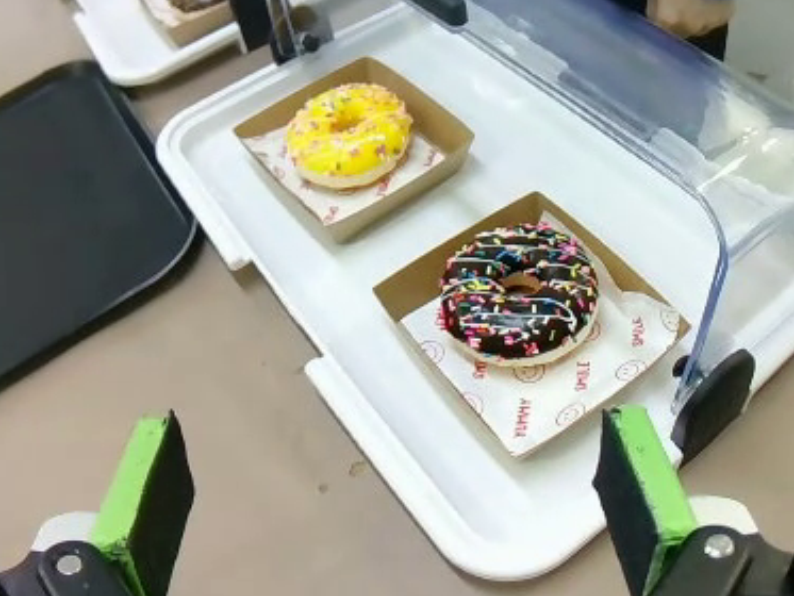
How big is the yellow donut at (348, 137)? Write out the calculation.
True size ~ 9.2 cm
Edge pixels: (288, 136), (409, 136)
Size in pixels = 409 - 288 = 121 px
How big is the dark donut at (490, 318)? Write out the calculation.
True size ~ 8.9 cm
Edge pixels: (443, 291), (597, 291)
Size in pixels = 597 - 443 = 154 px
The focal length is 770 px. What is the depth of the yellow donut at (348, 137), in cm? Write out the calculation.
Distance from the camera = focal length * true size / size in pixels = 770 * 9.2 / 121 = 58.5 cm
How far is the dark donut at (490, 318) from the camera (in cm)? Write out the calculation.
Distance from the camera = focal length * true size / size in pixels = 770 * 8.9 / 154 = 44.5 cm
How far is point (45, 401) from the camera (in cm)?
46.0
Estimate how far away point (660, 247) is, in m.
0.488
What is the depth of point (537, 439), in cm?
39.5
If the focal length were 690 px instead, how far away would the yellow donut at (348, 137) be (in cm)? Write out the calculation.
Distance from the camera = focal length * true size / size in pixels = 690 * 9.2 / 121 = 52.5 cm
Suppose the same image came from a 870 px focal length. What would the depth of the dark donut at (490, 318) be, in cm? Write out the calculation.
Distance from the camera = focal length * true size / size in pixels = 870 * 8.9 / 154 = 50.3 cm
